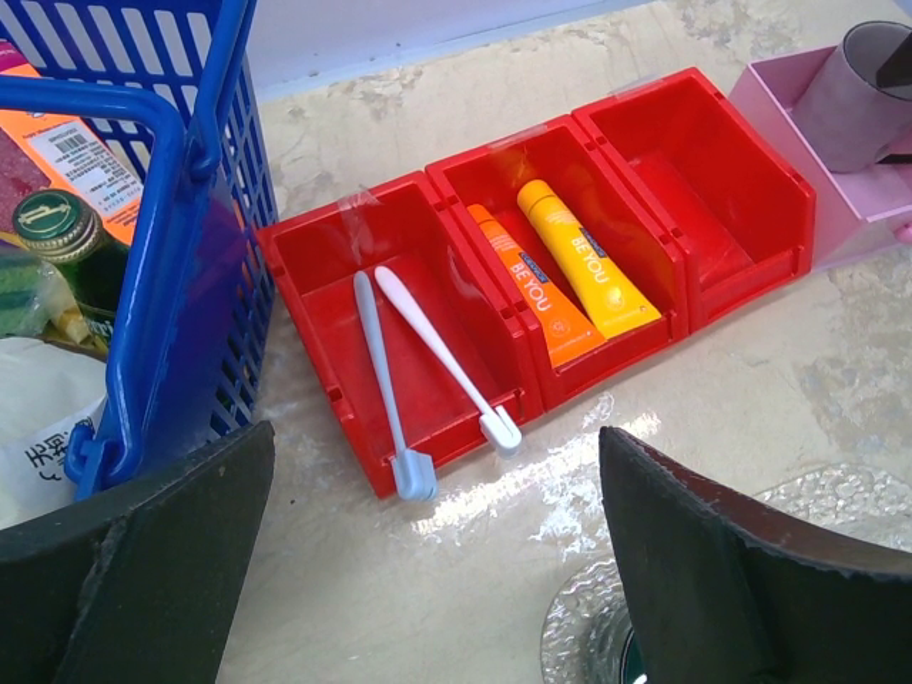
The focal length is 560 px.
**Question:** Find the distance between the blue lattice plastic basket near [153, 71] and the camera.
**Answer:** 316 mm

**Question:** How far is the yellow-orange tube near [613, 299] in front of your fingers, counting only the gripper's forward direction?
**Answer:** 197 mm

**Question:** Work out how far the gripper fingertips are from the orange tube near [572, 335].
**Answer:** 237 mm

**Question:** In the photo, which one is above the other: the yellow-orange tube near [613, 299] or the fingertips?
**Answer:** the yellow-orange tube near [613, 299]

